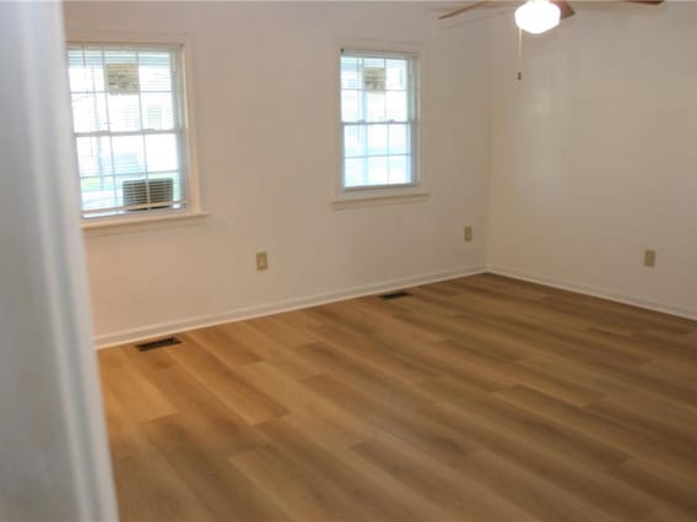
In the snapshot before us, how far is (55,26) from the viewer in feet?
1.56

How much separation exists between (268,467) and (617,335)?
8.48ft

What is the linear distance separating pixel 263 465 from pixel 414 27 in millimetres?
3667

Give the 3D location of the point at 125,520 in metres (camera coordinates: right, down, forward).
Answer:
(-0.78, 0.91, 2.18)

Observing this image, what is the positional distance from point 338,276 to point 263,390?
5.86 feet

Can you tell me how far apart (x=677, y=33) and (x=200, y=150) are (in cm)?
326

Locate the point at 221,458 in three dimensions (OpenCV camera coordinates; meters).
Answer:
(-0.53, 0.82, 2.60)

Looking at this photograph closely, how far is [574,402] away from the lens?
10.1 ft

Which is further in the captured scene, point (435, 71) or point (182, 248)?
point (435, 71)

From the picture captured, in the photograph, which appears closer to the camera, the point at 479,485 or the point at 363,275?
the point at 479,485

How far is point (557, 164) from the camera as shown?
507 cm

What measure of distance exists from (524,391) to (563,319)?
135 centimetres

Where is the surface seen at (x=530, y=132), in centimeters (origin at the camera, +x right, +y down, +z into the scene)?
(152, -107, 524)

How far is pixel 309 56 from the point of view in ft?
14.7

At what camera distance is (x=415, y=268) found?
17.6ft

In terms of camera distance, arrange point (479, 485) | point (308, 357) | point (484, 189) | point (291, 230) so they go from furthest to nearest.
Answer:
point (484, 189), point (291, 230), point (308, 357), point (479, 485)

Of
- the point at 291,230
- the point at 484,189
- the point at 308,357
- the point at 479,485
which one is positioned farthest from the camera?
the point at 484,189

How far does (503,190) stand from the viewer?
557 cm

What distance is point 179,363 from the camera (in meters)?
3.69

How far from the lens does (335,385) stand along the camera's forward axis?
333 centimetres

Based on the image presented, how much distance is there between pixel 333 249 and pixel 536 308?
1.60 meters

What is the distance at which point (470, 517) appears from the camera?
2.18m

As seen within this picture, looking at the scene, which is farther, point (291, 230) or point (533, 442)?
point (291, 230)
